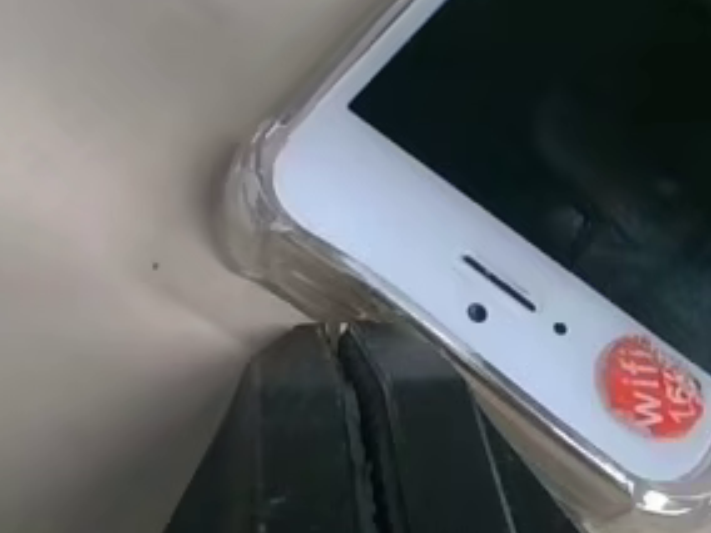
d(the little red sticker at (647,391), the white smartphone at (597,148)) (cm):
3
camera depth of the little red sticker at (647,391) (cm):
10
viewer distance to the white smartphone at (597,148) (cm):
11
